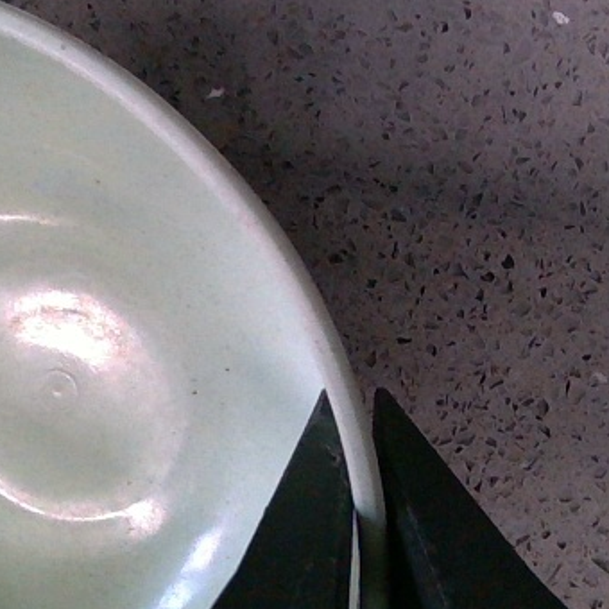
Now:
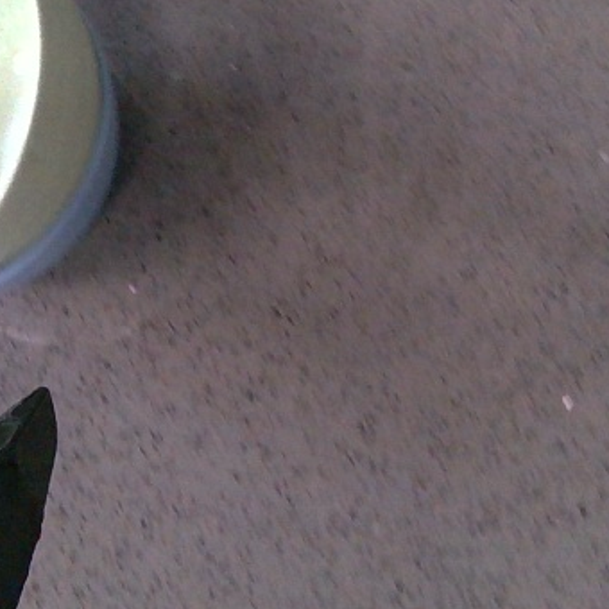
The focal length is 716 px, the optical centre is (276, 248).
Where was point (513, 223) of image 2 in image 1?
[413, 155]
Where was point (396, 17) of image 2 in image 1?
out of view
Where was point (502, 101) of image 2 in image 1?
out of view
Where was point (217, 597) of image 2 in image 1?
out of view
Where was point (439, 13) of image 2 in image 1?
out of view
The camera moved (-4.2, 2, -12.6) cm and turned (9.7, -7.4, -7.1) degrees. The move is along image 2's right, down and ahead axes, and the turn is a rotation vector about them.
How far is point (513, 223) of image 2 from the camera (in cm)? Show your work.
Match in image 1: (413, 155)
Lens distortion: small
Corrected for the turn = (413, 155) rotated by (-9.7, 7.4, 7.1) degrees = (514, 300)
Shift in y = 300 - 223 = 77 px
Pixels from centre = 300 - 248 = 52 px
Depth = (focal length * move down - pixels from centre * move ahead) / shift = (716 * 2 - 52 * (-12.6)) / 77 = (1432 - (-655.2)) / 77 = 2087.2 / 77 = 27.1 cm
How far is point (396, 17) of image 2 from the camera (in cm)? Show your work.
Match in image 1: out of view, so can't triangulate
Estimated depth ≈ 30.2 cm
